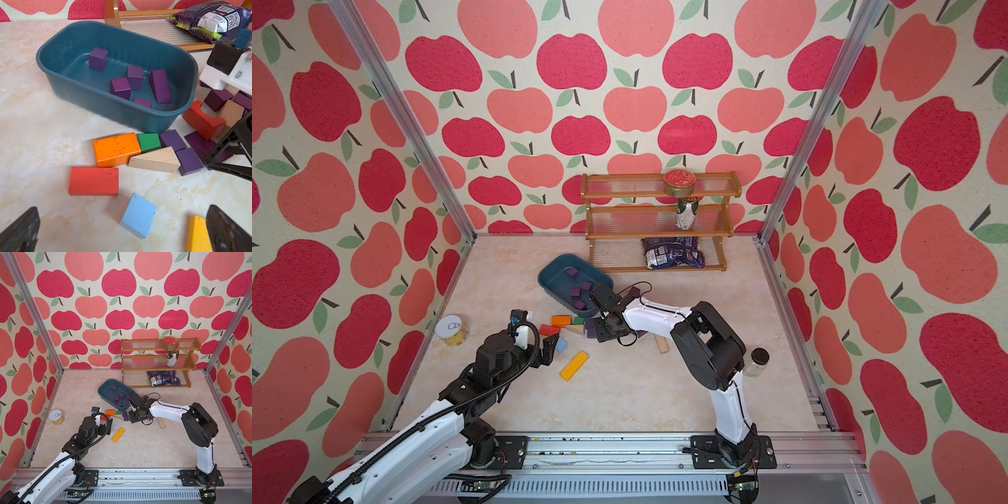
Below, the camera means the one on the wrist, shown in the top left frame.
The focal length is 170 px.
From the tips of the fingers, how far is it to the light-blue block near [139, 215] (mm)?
around 90 millimetres

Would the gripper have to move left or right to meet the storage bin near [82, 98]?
left

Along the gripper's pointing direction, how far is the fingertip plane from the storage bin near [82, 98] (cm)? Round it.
around 18 centimetres

